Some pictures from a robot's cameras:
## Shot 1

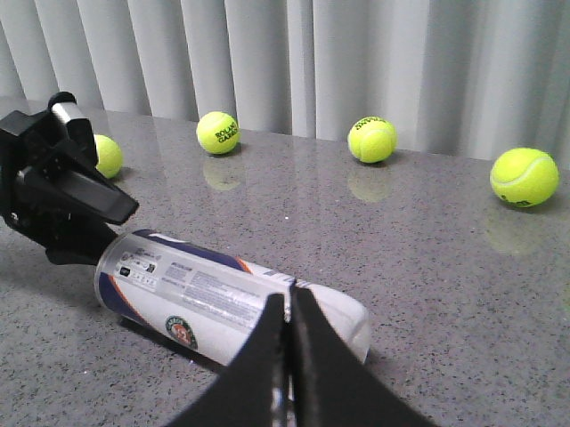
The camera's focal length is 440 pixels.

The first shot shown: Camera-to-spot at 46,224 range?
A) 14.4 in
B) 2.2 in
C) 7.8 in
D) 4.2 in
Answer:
A) 14.4 in
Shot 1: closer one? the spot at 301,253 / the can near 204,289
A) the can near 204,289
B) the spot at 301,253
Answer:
A) the can near 204,289
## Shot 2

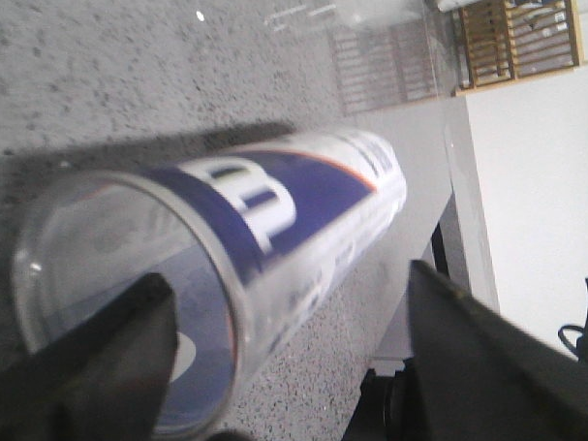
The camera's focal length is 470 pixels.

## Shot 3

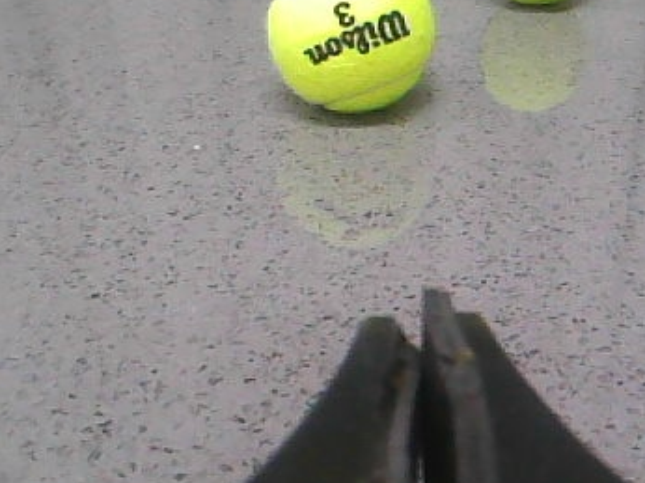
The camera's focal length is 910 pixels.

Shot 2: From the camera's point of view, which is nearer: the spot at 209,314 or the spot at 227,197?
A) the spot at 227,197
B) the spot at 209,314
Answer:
A) the spot at 227,197
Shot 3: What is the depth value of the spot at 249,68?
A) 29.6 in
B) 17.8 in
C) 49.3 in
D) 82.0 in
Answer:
B) 17.8 in
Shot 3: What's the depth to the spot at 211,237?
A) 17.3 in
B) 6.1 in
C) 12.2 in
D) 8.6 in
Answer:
C) 12.2 in
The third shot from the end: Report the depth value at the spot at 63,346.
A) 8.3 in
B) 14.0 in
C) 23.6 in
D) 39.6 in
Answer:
B) 14.0 in
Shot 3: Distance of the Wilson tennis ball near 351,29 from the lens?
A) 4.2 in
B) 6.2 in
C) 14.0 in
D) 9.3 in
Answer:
C) 14.0 in
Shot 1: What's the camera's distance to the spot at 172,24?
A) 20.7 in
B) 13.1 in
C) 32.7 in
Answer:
C) 32.7 in
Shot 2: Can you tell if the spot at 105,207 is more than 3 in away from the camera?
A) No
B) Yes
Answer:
B) Yes
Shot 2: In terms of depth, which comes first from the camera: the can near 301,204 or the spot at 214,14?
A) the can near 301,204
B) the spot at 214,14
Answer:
A) the can near 301,204
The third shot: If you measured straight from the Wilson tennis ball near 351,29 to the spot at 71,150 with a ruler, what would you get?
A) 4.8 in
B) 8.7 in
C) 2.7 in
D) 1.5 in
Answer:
A) 4.8 in
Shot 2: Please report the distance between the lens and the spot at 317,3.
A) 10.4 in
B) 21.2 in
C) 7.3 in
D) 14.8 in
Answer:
D) 14.8 in
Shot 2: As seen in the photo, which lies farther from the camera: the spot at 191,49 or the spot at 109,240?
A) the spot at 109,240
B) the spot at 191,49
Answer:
B) the spot at 191,49
